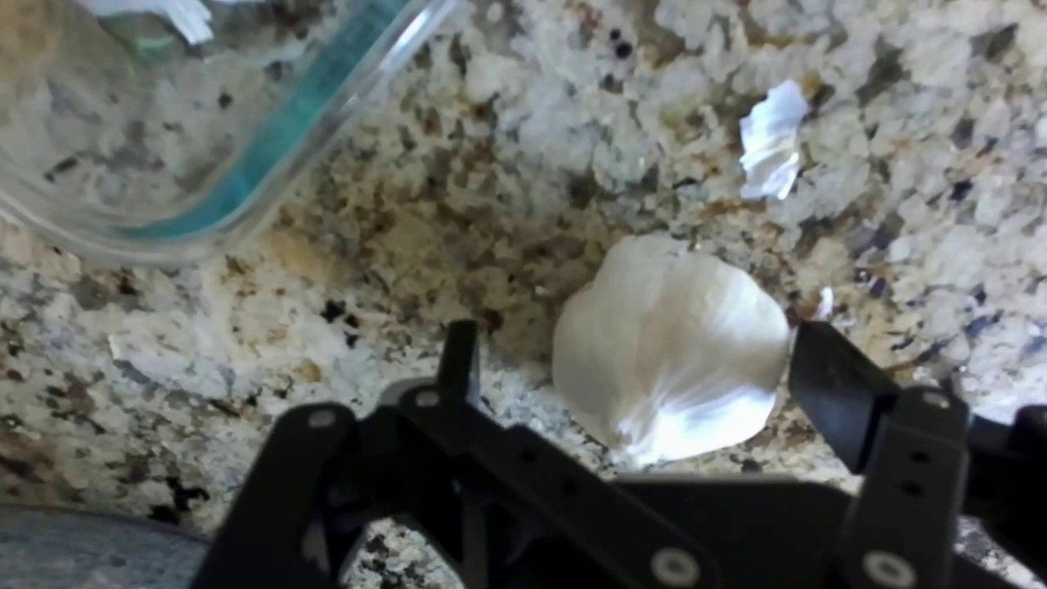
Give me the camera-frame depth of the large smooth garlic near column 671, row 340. 13.7 centimeters, roughly.
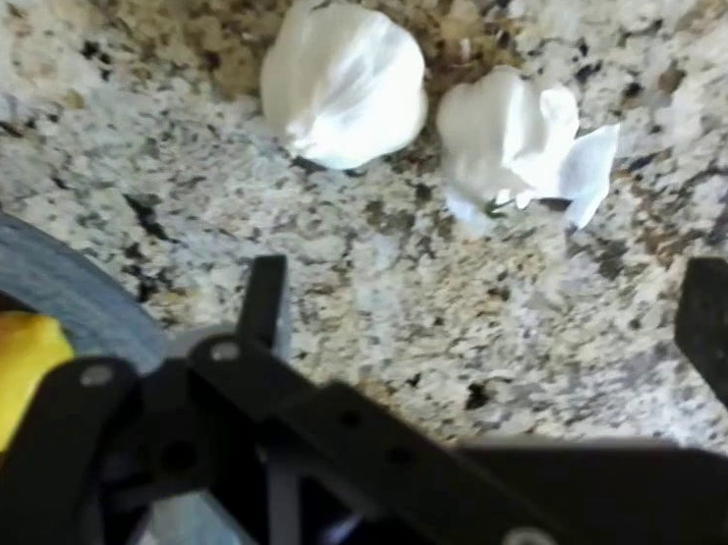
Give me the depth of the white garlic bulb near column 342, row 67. 23.5 centimeters, roughly.
